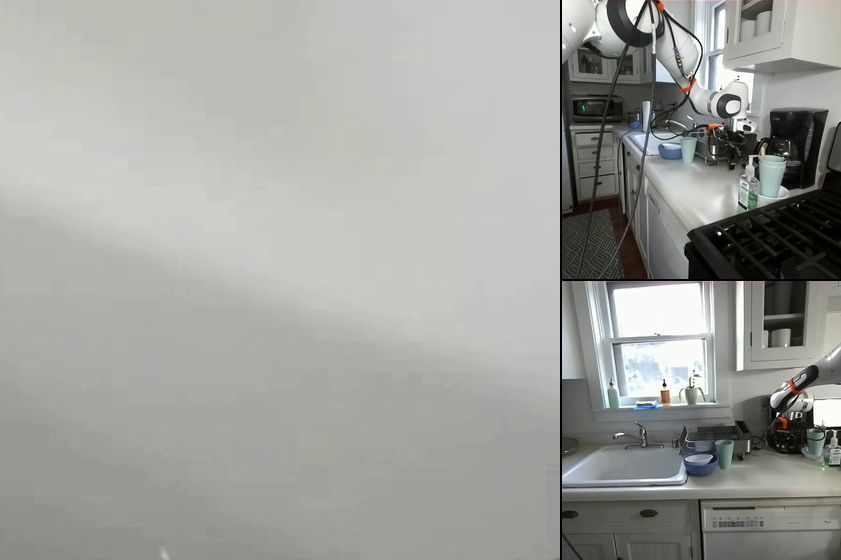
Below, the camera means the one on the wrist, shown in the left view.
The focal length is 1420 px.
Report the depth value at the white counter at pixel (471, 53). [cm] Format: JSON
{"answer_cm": 19.2}
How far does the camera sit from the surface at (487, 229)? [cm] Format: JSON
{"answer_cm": 20.1}
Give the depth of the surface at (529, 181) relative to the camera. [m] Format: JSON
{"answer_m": 0.198}
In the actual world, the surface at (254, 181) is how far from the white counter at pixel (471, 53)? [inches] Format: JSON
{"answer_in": 1.4}
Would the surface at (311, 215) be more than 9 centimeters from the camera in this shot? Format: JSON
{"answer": true}
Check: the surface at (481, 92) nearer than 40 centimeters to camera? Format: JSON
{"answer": true}
